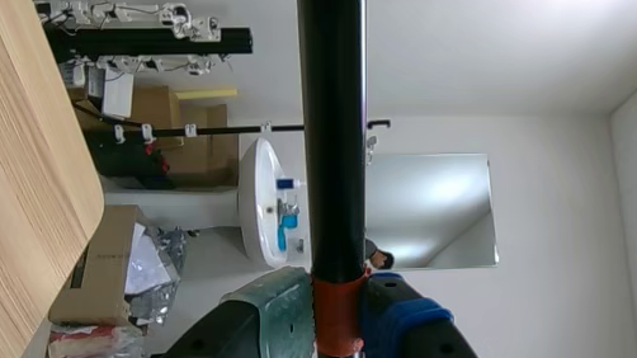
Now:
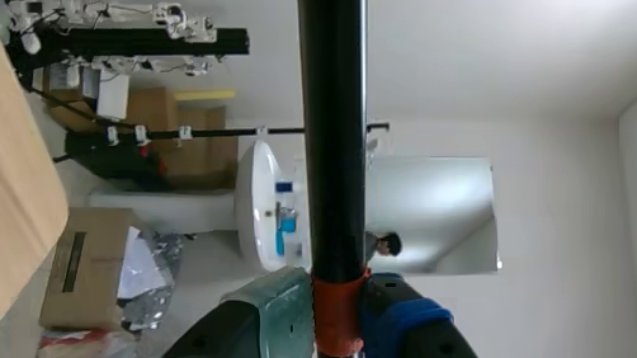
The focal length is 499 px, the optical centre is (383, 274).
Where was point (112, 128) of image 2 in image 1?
[118, 127]
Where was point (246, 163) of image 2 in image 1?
[248, 160]
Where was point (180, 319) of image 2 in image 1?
[185, 314]
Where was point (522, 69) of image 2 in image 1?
[517, 66]
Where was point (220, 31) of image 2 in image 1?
[224, 30]
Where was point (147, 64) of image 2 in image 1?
[152, 63]
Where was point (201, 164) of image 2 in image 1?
[202, 162]
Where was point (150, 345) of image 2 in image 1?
[156, 340]
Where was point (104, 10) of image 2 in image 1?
[111, 11]
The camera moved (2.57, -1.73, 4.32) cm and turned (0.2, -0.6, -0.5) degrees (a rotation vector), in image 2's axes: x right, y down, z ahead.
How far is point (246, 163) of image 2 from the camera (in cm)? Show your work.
Same point in image 1: (248, 160)
Lens distortion: small
Corrected for the turn = (248, 160) rotated by (-0.2, 0.6, 0.5) degrees = (255, 161)
Parallax in x = 255 - 246 = 9 px, too small to triangulate
Depth ≈ 197.0 cm
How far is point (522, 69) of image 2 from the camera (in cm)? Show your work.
Same point in image 1: (517, 66)
Lens distortion: small
Corrected for the turn = (517, 66) rotated by (-0.2, 0.6, 0.5) degrees = (524, 69)
Parallax in x = 524 - 522 = 2 px, too small to triangulate
Depth ≈ 207.6 cm
